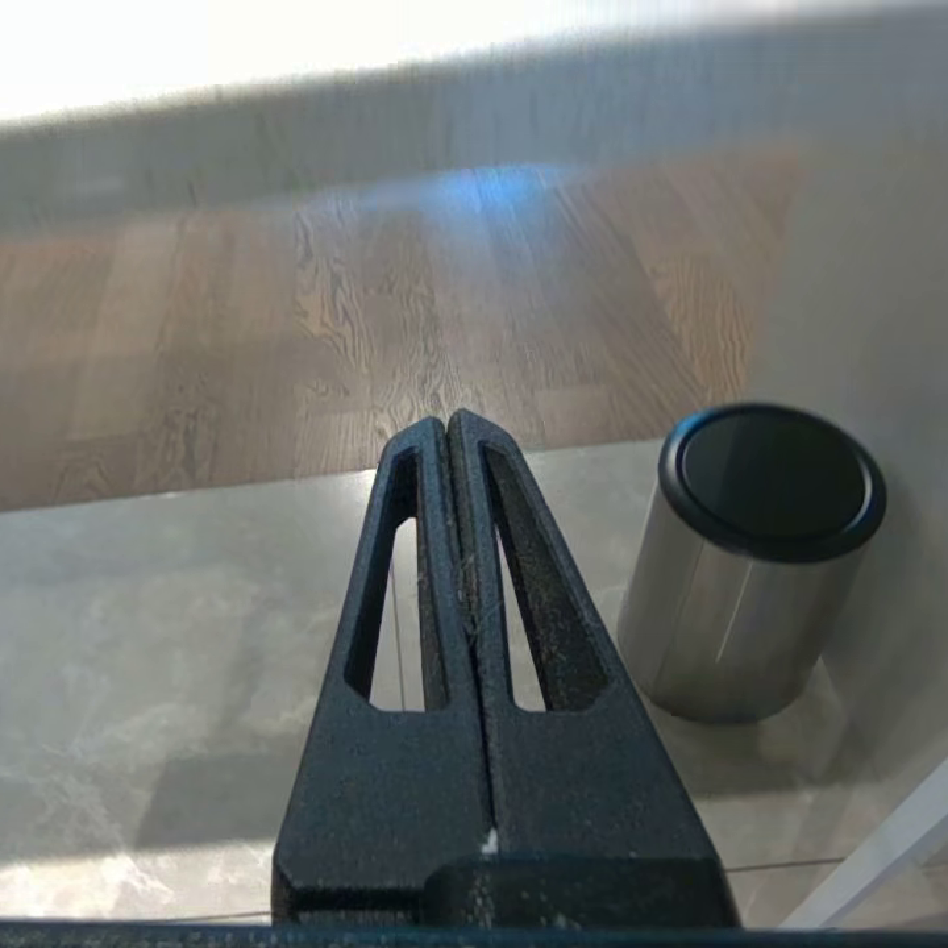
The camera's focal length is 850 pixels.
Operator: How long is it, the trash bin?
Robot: 359 mm.
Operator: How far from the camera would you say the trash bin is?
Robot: 783 mm.
